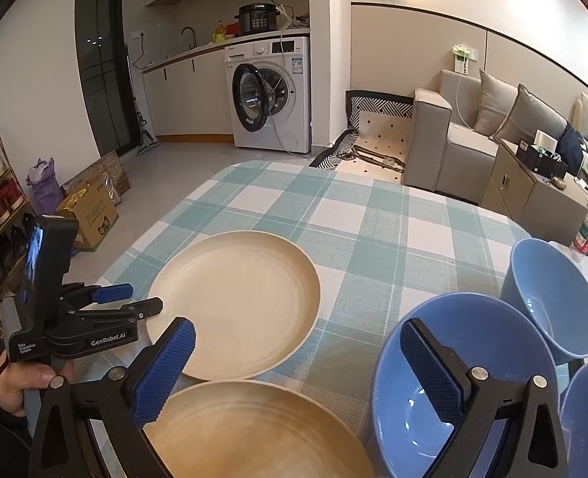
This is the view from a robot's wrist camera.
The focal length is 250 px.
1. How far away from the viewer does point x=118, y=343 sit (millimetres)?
Roughly 157 millimetres.
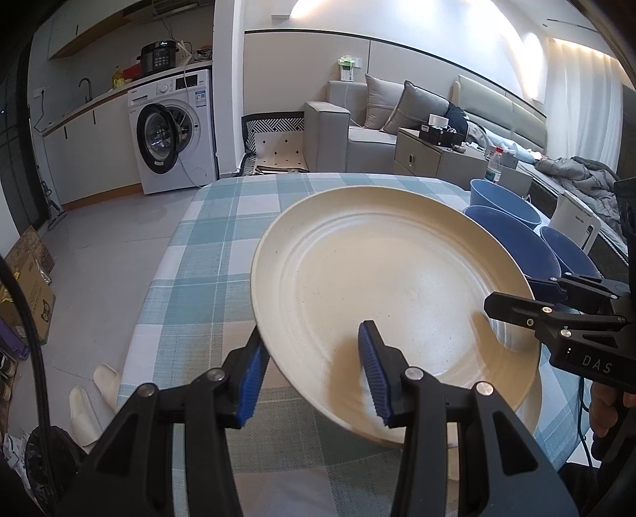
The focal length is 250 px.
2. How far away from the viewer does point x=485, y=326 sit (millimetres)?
Roughly 139 millimetres.
